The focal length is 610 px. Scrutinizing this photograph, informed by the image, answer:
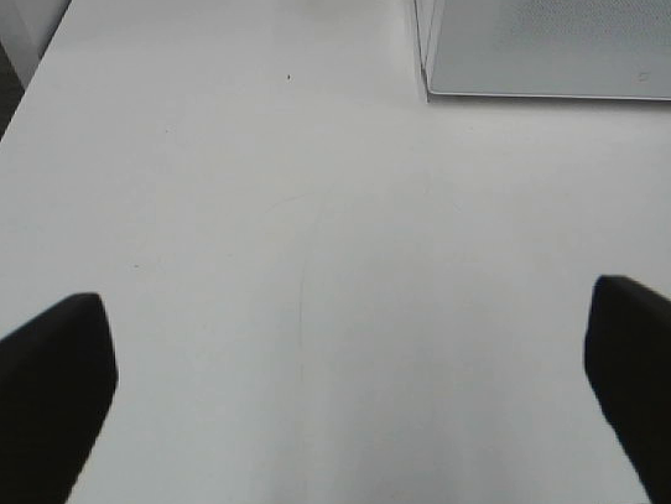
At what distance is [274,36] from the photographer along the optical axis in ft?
1.968

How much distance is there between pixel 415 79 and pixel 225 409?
34.6cm

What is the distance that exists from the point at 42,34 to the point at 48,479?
0.591 meters

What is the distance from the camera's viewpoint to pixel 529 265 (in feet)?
1.448

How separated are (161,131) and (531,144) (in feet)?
1.034

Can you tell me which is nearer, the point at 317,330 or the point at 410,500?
the point at 410,500

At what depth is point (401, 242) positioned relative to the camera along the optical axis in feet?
1.487

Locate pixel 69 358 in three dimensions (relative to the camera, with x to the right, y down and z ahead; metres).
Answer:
(-0.045, 0.018, 0.107)

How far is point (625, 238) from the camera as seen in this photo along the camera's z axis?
0.456m

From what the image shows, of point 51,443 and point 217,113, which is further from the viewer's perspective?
point 217,113

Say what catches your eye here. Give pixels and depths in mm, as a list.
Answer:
- bare white table (269, 193): 479 mm

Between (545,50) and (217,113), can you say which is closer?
(545,50)

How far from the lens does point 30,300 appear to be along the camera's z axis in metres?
0.422

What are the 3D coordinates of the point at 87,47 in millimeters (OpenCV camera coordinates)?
(-237, -196, 585)

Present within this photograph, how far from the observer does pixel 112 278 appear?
0.432 m

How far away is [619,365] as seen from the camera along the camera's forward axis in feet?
0.366

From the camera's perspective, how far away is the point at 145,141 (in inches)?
20.15

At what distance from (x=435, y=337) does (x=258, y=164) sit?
20.4cm
